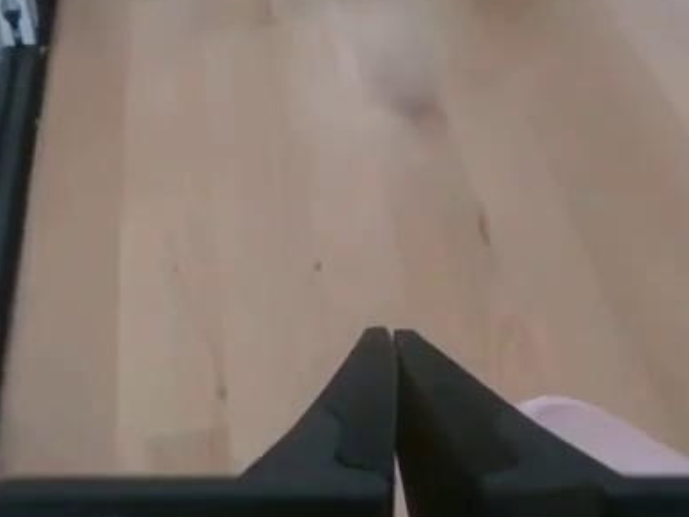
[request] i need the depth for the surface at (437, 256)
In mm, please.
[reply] ~283 millimetres
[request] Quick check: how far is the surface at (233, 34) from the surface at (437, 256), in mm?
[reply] ~194 millimetres
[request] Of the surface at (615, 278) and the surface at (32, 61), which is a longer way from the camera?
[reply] The surface at (32, 61)
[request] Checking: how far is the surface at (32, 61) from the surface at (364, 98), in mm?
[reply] ~193 millimetres
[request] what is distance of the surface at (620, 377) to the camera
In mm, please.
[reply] ~254 millimetres
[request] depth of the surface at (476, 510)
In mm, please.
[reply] ~63 millimetres
